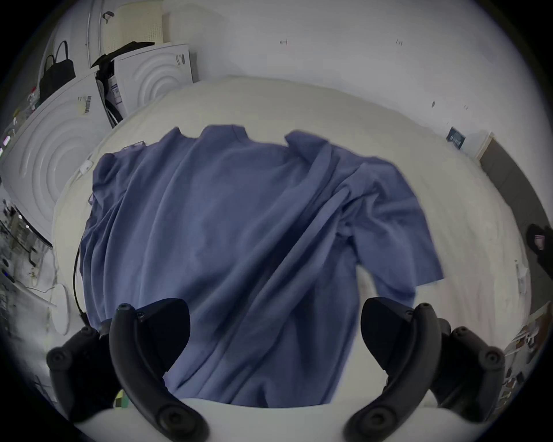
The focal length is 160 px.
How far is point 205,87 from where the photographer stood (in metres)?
0.27

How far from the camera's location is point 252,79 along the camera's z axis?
276 mm

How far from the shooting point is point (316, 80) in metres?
0.28
